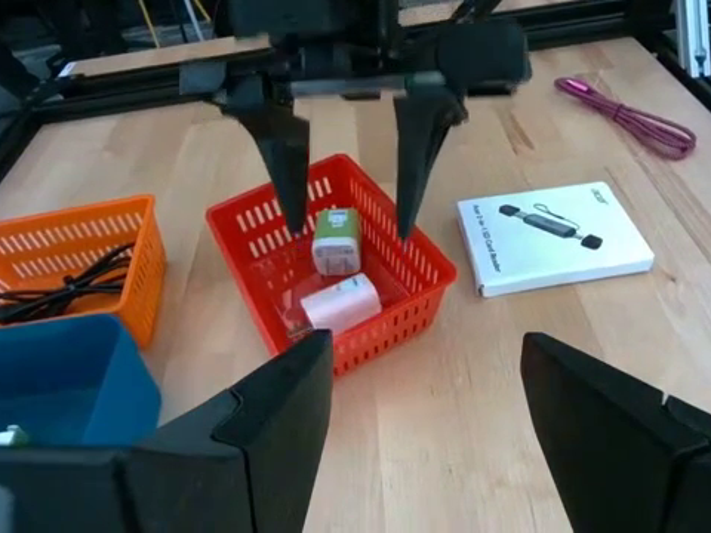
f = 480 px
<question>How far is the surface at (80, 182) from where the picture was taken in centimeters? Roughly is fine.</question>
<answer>50 centimetres</answer>
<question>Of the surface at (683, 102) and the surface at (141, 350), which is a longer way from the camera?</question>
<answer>the surface at (683, 102)</answer>
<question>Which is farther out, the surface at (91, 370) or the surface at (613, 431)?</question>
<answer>the surface at (91, 370)</answer>
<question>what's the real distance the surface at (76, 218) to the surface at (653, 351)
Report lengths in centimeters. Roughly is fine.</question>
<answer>41 centimetres</answer>
